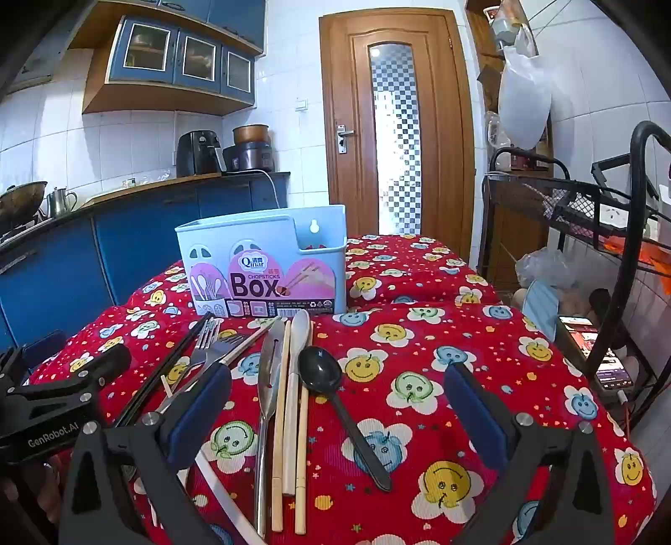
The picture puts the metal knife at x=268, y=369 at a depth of 18.2 centimetres.
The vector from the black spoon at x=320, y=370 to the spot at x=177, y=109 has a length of 169.6 centimetres.
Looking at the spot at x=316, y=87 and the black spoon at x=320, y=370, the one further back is the spot at x=316, y=87.
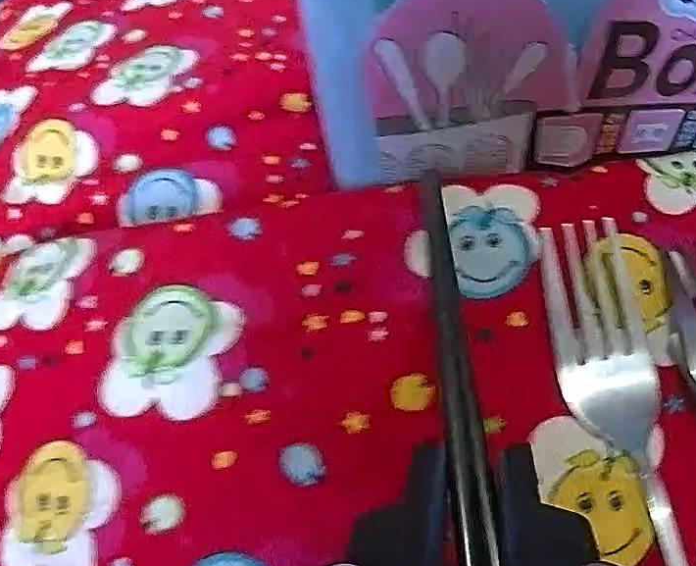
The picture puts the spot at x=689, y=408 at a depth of 12.5 centimetres.
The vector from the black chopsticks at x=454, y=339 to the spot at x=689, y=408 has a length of 5.9 centimetres.
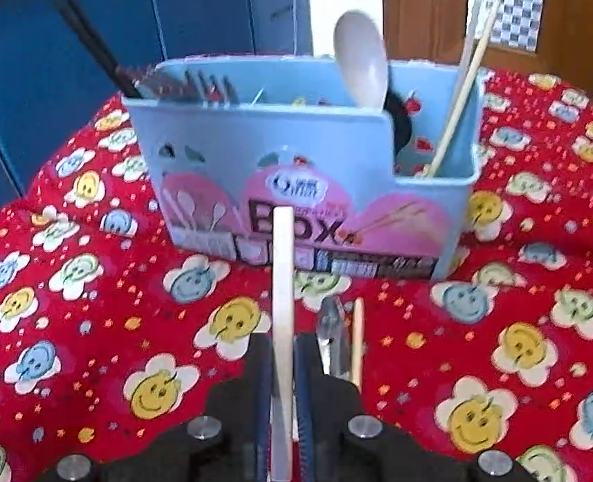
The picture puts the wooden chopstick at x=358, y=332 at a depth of 21.5 centimetres.
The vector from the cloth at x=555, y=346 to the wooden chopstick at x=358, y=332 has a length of 11.3 centimetres.
